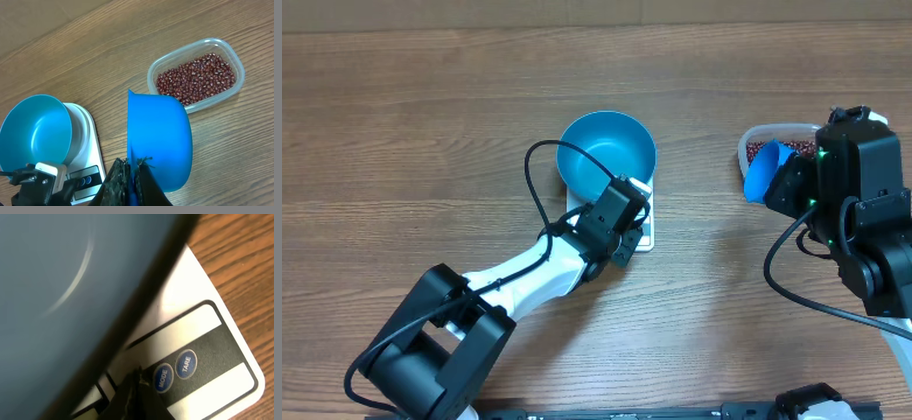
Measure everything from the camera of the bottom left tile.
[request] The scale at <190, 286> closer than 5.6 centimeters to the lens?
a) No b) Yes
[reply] a) No
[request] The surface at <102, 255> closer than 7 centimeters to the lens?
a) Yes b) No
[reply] b) No
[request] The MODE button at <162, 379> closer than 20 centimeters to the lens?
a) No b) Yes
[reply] b) Yes
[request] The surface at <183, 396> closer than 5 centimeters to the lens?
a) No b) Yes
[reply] a) No
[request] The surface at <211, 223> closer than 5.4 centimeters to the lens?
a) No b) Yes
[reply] a) No
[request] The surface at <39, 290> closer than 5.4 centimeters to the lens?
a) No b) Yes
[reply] a) No
